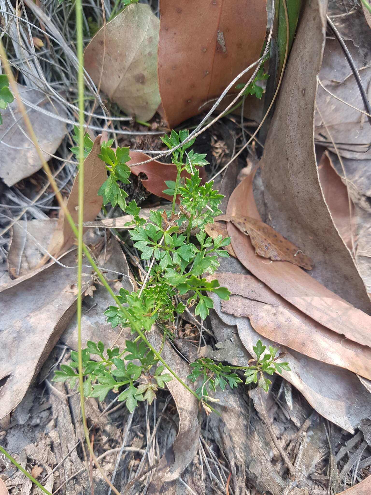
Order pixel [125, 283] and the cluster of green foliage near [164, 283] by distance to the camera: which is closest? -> cluster of green foliage near [164, 283]
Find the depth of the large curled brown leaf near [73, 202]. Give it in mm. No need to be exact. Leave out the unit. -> 167
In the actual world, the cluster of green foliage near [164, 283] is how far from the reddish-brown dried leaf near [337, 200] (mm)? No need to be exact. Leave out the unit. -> 104
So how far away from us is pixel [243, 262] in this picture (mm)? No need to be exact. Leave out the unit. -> 165
